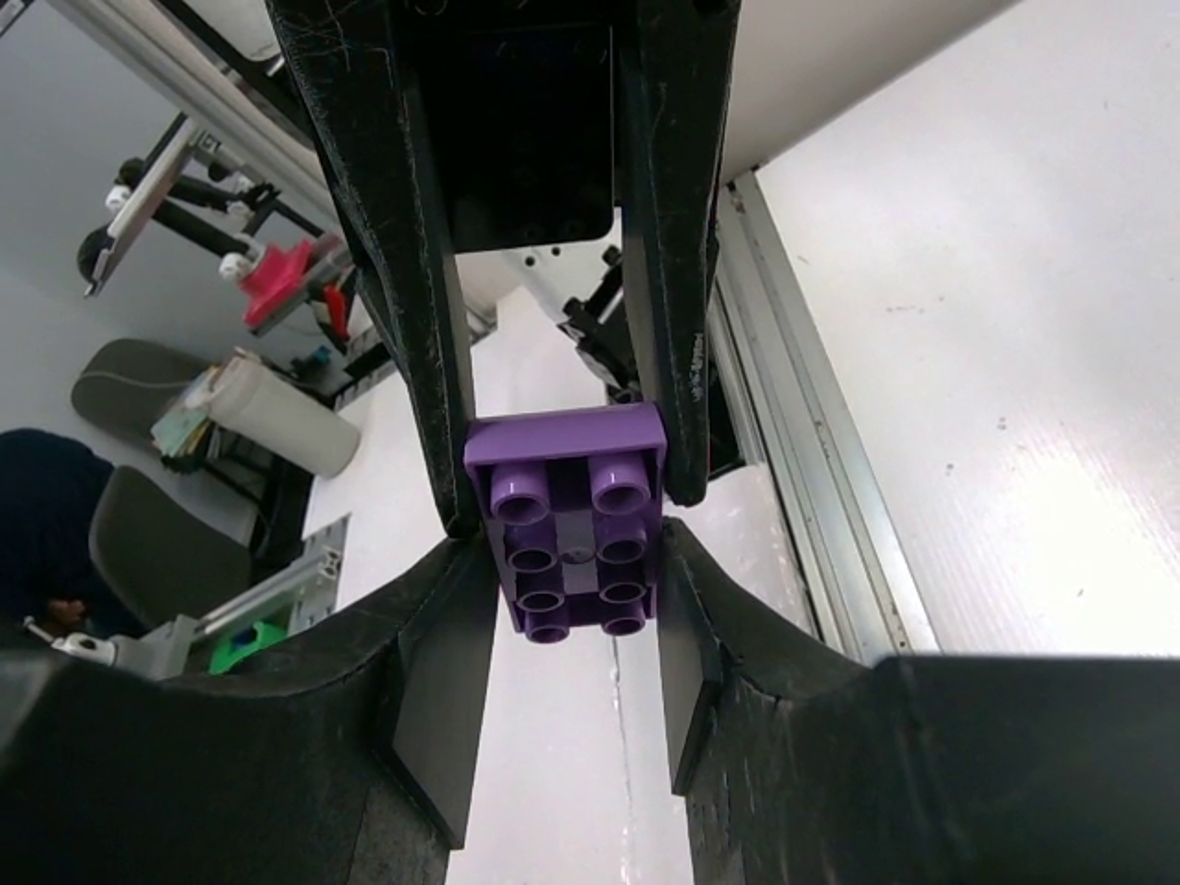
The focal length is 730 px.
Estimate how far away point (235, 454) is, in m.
2.588
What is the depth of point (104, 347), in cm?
251.2
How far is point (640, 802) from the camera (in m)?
0.461
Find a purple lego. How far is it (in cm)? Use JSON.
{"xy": [566, 480], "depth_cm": 12.1}
